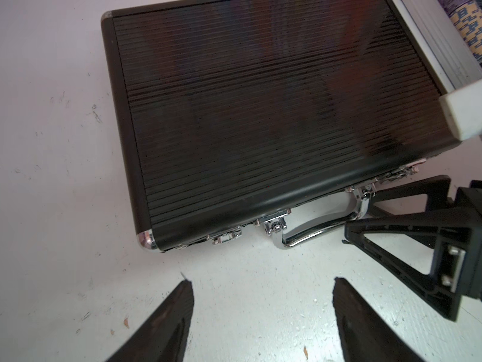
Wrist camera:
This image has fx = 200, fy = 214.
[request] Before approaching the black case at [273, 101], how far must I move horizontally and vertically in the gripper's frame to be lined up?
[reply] Right by 0.5 inches, up by 2.5 inches.
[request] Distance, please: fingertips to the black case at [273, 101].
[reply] Approximately 5.5 inches.
